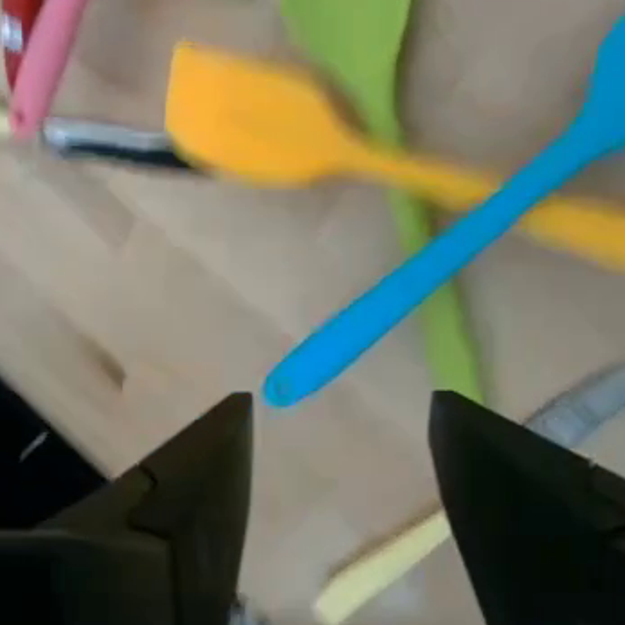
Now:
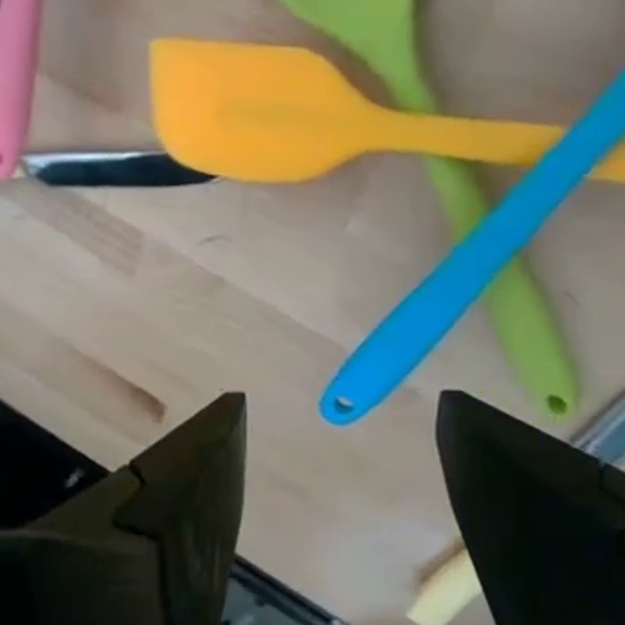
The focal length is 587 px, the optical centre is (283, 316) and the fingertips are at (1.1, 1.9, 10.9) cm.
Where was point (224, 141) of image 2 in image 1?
[223, 140]
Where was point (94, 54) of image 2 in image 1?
[124, 47]
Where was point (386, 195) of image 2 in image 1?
[350, 215]
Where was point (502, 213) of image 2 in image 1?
[441, 244]
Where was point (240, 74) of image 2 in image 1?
[245, 87]
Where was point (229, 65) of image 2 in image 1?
[238, 78]
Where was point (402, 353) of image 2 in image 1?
[341, 351]
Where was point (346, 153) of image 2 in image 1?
[324, 172]
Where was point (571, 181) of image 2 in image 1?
[502, 225]
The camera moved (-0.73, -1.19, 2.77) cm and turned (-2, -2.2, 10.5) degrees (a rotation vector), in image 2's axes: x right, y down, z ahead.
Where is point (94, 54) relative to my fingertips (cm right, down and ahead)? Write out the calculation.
Match in image 1: (124, 47)
Lens distortion: small
Without the rotation = (124, 47) rotated by (2, 2.2, -10.5) degrees = (97, 57)
Shift in x = 97 - 94 = 3 px, too small to triangulate
Depth by eye ≈ 21.2 cm
Right of the camera = (x - centre x) · depth / focal length = (94 - 283) · 21.2 / 587 = -6.8 cm
Down from the camera = (y - centre y) · depth / focal length = (54 - 316) · 21.2 / 587 = -9.5 cm
From the fingertips = (right, down, depth) - fingertips = (-6.8, -9.5, 21.2) - (1.1, 1.9, 10.9) = (-7.9, -11.4, 10.3) cm
Between the fingers? no
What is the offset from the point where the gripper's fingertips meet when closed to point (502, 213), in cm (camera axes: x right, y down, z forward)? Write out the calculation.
Match in image 1: (441, 244)
Lens distortion: small
Without the rotation = (441, 244) rotated by (2, 2.2, -10.5) degrees = (448, 192)
Shift in x = 448 - 502 = -54 px
Pixels from centre = 448 - 283 = 165 px
Depth = (focal length · move right - pixels from centre · move ahead) / shift = (587 · (-0.73) - 165 · 2.77) / (-54) = (-428.51 - 457.05) / (-54) = -885.56 / (-54) = 16.4 cm
Right of the camera = (x - centre x) · depth / focal length = (502 - 283) · 16.4 / 587 = 6.1 cm
Down from the camera = (y - centre y) · depth / focal length = (213 - 316) · 16.4 / 587 = -2.9 cm
From the fingertips = (right, down, depth) - fingertips = (6.1, -2.9, 16.4) - (1.1, 1.9, 10.9) = (5.0, -4.8, 5.5) cm
Between the fingers? no
